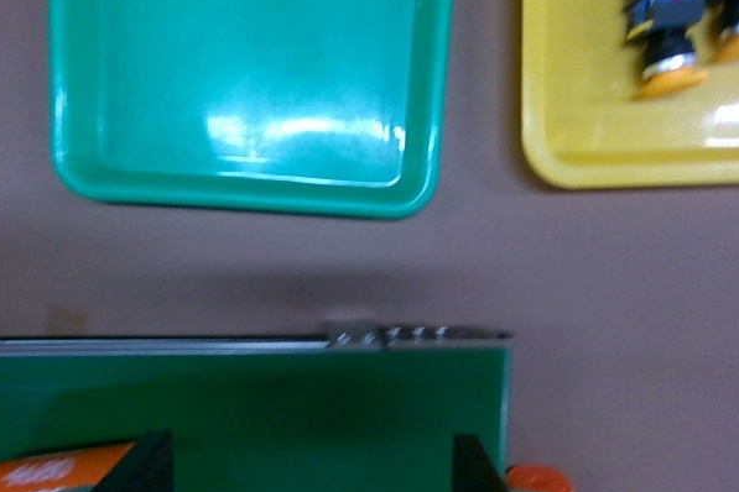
<question>Which way should the camera pan to push the yellow tray seen at column 591, row 139 out of the frame as quickly as possible: left or right?</question>
<answer>Left</answer>
<question>Which side should I shove the yellow tray seen at column 591, row 139 from, right or left, so it slides out of the frame across the more distant side edge?</question>
<answer>Right</answer>
